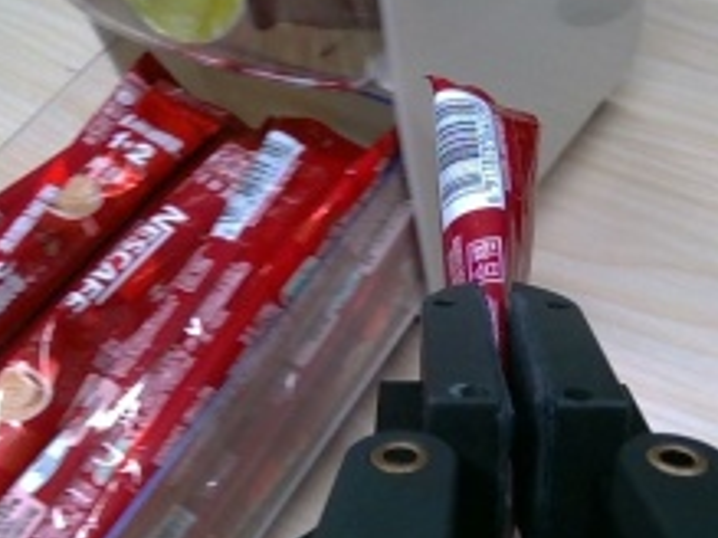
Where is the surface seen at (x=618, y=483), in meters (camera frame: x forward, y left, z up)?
(0.066, -0.025, -0.021)

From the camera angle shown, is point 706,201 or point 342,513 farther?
point 706,201

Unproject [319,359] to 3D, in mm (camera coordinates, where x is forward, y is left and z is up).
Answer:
(188, 10, -24)

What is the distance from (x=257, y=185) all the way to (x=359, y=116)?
32mm

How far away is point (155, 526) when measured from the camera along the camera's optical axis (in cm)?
15.9

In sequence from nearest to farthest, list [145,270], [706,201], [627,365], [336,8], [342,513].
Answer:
[342,513] < [336,8] < [145,270] < [627,365] < [706,201]

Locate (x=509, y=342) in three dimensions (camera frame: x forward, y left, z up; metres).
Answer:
(0.092, -0.020, -0.010)

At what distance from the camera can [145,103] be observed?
8.97 inches

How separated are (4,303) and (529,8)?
0.531 feet

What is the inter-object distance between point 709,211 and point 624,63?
70 millimetres

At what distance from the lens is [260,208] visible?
186 mm

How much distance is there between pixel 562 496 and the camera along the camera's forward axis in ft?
0.234

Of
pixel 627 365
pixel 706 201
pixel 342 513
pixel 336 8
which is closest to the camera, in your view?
pixel 342 513

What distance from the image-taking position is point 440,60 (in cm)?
17.2

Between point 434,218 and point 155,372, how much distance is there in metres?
0.085

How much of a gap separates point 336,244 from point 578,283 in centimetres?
10.8

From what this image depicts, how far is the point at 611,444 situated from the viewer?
70 mm

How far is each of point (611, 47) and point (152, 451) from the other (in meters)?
0.214

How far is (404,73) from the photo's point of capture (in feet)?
0.534

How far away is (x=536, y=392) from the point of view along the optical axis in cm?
7.5

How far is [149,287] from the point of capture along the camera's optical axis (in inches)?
7.57

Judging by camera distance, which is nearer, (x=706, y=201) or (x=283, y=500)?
(x=283, y=500)

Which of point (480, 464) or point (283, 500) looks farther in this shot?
point (283, 500)
